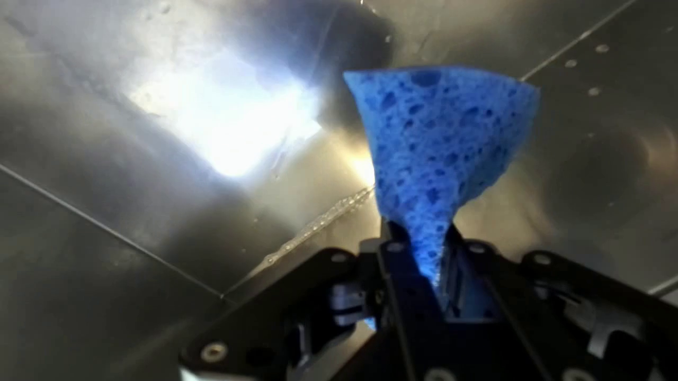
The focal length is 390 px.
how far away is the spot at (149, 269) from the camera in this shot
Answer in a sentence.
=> The z-distance from the camera to the spot at (149, 269) is 277 mm.
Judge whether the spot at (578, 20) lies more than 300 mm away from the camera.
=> No.
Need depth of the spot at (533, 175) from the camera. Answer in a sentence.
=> The camera sees the spot at (533, 175) at a depth of 267 mm.
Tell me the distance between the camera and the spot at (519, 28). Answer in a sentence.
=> From where the picture was taken, the spot at (519, 28) is about 225 mm away.
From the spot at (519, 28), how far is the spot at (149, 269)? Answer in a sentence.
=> distance from the spot at (519, 28) to the spot at (149, 269) is roughly 287 mm
